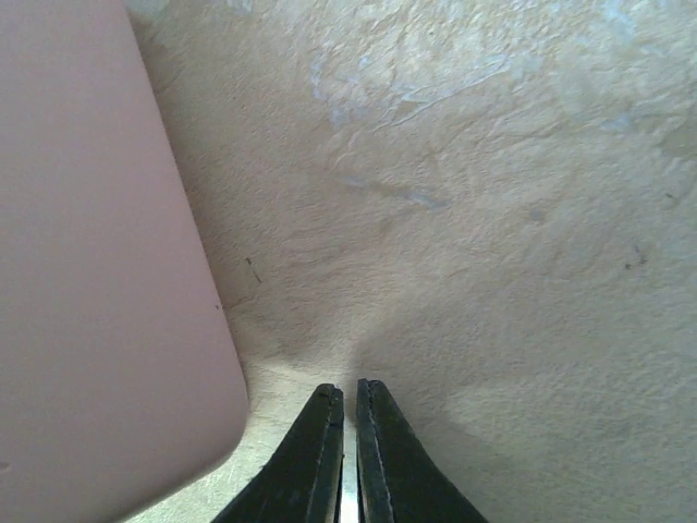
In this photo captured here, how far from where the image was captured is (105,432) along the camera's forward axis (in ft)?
0.225

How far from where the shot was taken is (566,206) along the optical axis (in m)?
0.080

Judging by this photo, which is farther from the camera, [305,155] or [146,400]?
[305,155]

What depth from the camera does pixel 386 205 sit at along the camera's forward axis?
0.097 m

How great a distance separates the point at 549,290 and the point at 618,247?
1.4cm

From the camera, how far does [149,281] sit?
0.090m

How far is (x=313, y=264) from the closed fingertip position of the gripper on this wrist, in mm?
35

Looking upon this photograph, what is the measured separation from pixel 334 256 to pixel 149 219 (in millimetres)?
44

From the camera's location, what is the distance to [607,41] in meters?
0.078

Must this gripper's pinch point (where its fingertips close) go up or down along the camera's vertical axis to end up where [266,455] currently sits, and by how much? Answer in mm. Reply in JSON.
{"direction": "down", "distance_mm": 18}

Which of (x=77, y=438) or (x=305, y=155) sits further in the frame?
(x=305, y=155)

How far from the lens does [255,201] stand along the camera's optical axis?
0.378 feet

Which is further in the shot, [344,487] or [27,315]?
[344,487]

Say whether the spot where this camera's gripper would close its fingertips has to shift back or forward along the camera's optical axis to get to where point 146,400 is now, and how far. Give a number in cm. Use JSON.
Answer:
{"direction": "back", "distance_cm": 1.8}

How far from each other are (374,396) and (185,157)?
90 mm

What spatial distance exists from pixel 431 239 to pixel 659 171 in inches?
1.66

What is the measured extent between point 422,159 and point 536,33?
3.3cm

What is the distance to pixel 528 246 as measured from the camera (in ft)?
0.272

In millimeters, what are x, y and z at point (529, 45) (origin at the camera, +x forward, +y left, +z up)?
(84, -36, 42)

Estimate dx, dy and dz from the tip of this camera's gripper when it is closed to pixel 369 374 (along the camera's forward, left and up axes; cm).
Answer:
(0.2, -0.4, 0.7)

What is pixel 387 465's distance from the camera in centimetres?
6.1

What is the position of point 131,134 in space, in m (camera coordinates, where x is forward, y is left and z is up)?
(0.105, 0.054, 0.031)

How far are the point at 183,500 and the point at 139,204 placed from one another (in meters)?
0.088

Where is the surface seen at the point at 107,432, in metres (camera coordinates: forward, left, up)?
(0.069, 0.039, -0.028)

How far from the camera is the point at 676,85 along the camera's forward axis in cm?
7.3
